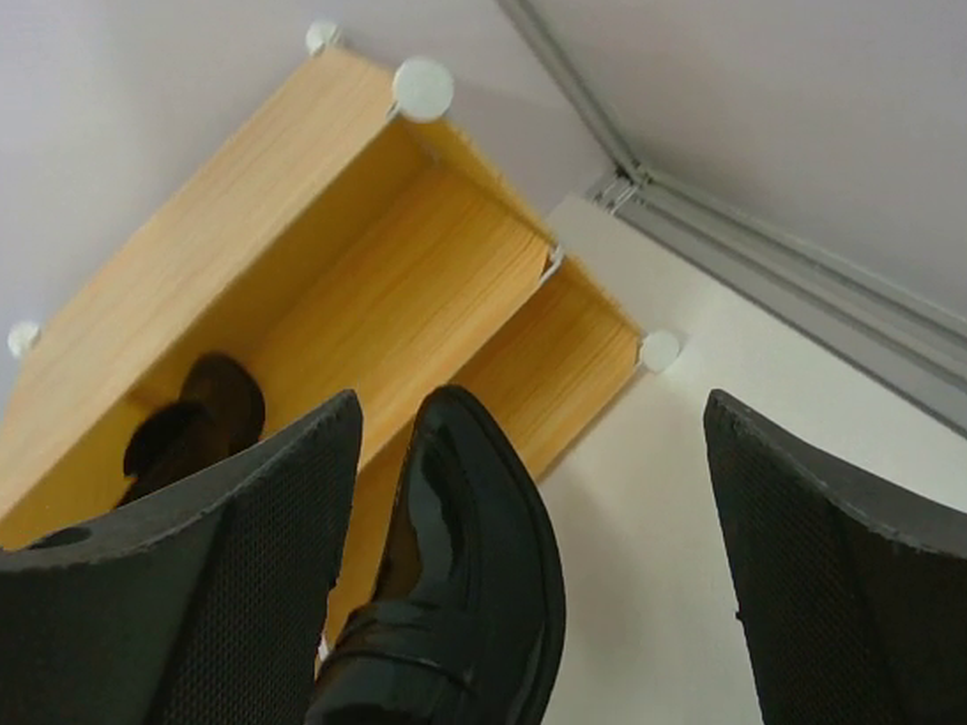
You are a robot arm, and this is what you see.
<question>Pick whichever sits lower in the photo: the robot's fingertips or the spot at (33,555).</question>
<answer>the spot at (33,555)</answer>
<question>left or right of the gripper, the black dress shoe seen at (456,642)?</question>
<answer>left</answer>
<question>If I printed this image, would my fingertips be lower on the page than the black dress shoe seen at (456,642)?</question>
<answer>no</answer>
